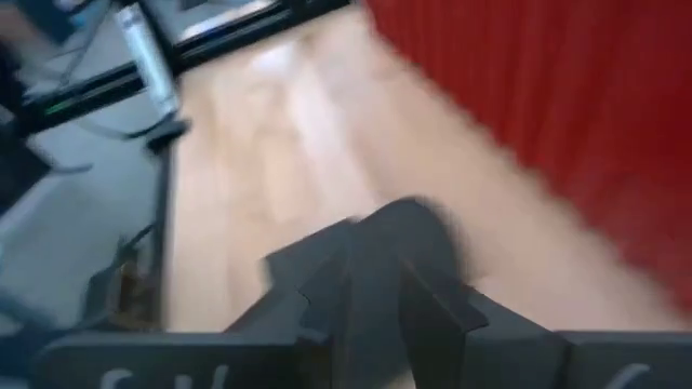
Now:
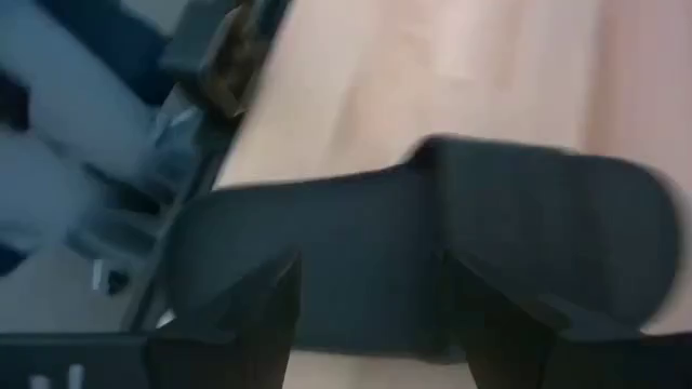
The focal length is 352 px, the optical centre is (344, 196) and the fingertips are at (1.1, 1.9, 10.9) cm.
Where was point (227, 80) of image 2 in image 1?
[133, 313]
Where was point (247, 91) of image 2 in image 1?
[154, 313]
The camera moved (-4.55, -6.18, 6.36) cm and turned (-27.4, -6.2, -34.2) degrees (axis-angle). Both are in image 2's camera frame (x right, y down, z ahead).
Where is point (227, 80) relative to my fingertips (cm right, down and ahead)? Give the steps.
Match in image 1: (133, 313)
Lens distortion: small
Without the rotation = (133, 313) rotated by (27.4, 6.2, 34.2) degrees = (194, 23)
Disparity in y = 23 - 80 = -57 px
Pixels from centre = 23 - 196 = -173 px
Depth = (focal length * move down - pixels from centre * move ahead) / disparity = (352 * (-6.18) - (-173) * 6.36) / (-57) = (-2175.36 - (-1100.28)) / (-57) = -1075.08 / (-57) = 18.9 cm
Right of the camera = (x - centre x) * depth / focal length = (227 - 344) * 18.9 / 352 = -6.3 cm
Down from the camera = (y - centre y) * depth / focal length = (80 - 196) * 18.9 / 352 = -6.2 cm
Offset = (right, down, depth) - fingertips = (-6.3, -6.2, 18.9) - (1.1, 1.9, 10.9) = (-7.4, -8.1, 8.0) cm
If I closed now, would that point be between the fingertips? no
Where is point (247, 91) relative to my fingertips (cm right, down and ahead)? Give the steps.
Match in image 1: (154, 313)
Lens distortion: small
Without the rotation = (154, 313) rotated by (27.4, 6.2, 34.2) degrees = (212, 35)
Disparity in y = 35 - 91 = -56 px
Pixels from centre = 35 - 196 = -161 px
Depth = (focal length * move down - pixels from centre * move ahead) / disparity = (352 * (-6.18) - (-161) * 6.36) / (-56) = (-2175.36 - (-1023.96)) / (-56) = -1151.4 / (-56) = 20.6 cm
Right of the camera = (x - centre x) * depth / focal length = (247 - 344) * 20.6 / 352 = -5.7 cm
Down from the camera = (y - centre y) * depth / focal length = (91 - 196) * 20.6 / 352 = -6.1 cm
Offset = (right, down, depth) - fingertips = (-5.7, -6.1, 20.6) - (1.1, 1.9, 10.9) = (-6.8, -8.0, 9.7) cm
If I closed now, would that point be between the fingertips? no
